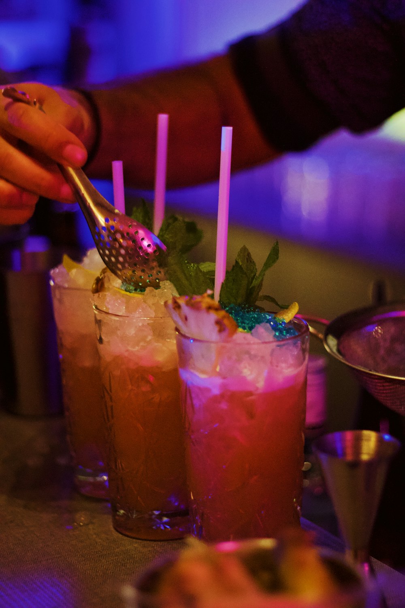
* **width of the pink drinking straw at pixel (222,210) in scene:** 0.6 centimeters
* **closer: the tall cocktail glass at pixel (143,415) or the conical metal jigger:** the conical metal jigger
* **range the tall cocktail glass at pixel (143,415) to the conical metal jigger at pixel (355,482):** 18.7 centimeters
* **max dimension of the tall cocktail glass at pixel (143,415):** 15.4 centimeters
* **the pink drinking straw at pixel (222,210) observed depth:** 61.5 centimeters
